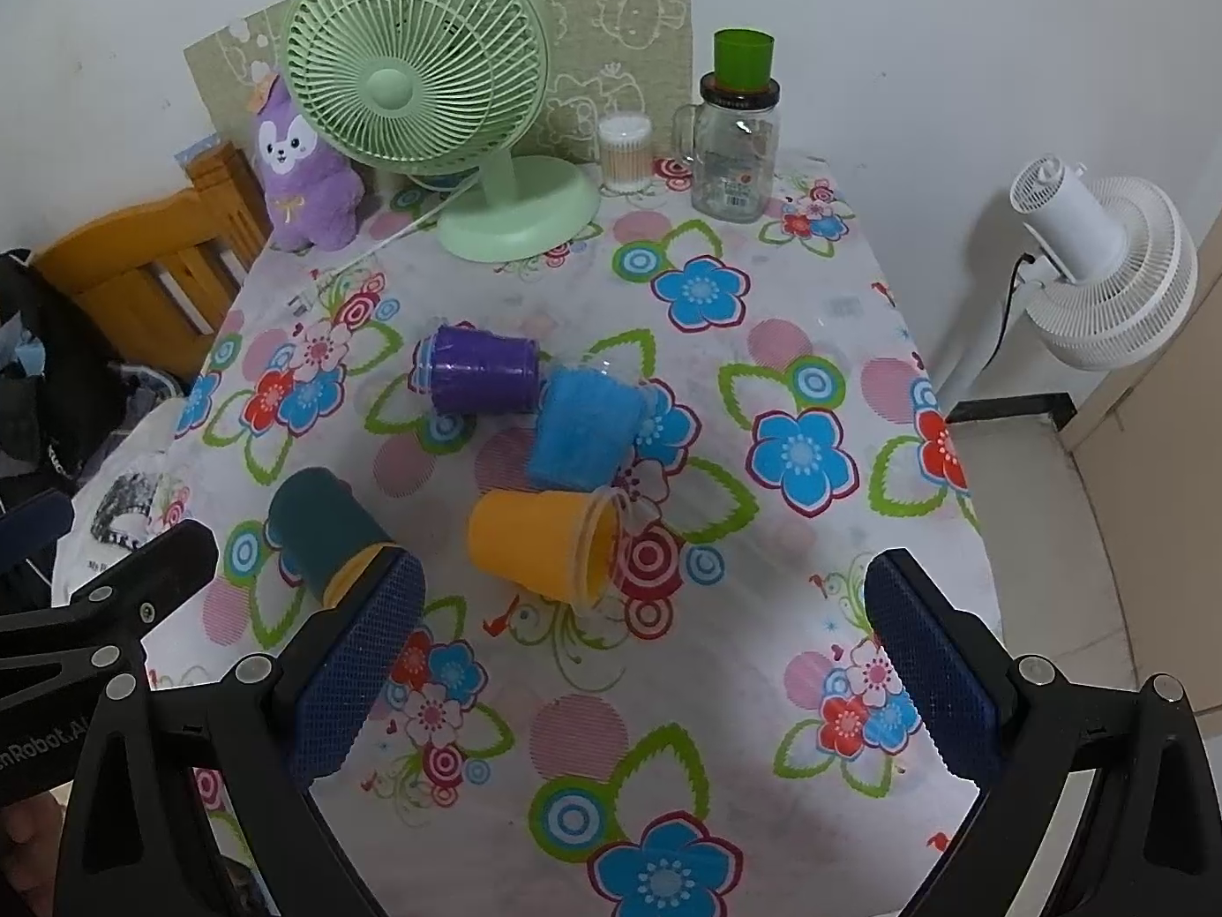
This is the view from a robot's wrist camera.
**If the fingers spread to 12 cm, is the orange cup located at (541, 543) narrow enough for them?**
Yes

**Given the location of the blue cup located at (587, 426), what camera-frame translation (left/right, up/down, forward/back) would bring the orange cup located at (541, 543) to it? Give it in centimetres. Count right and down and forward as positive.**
[2.0, -6.0, 5.0]

